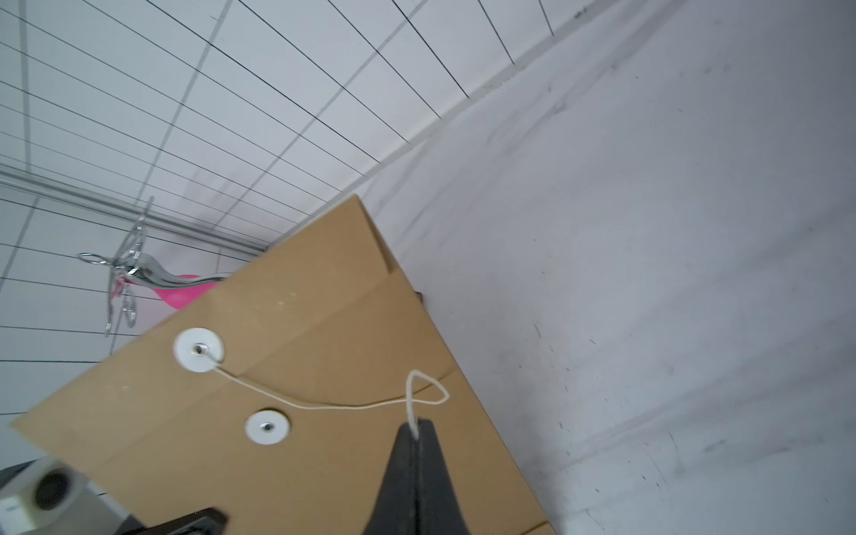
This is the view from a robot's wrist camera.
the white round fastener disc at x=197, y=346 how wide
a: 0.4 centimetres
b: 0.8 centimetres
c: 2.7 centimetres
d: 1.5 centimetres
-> c
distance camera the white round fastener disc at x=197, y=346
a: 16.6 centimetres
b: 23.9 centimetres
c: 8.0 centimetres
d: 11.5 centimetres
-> a
